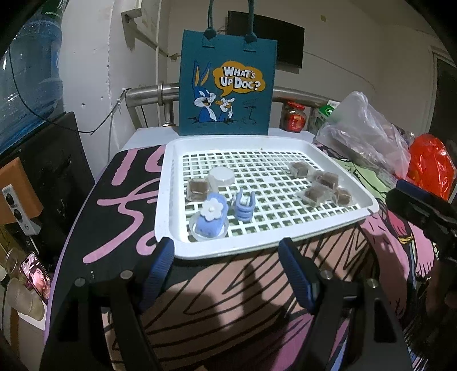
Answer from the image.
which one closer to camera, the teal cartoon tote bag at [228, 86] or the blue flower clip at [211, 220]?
blue flower clip
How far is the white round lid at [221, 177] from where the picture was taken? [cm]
24.8
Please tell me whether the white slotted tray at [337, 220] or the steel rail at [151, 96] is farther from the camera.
steel rail
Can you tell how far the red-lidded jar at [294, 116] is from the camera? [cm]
51.3
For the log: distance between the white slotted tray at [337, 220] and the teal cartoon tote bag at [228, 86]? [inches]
16.2
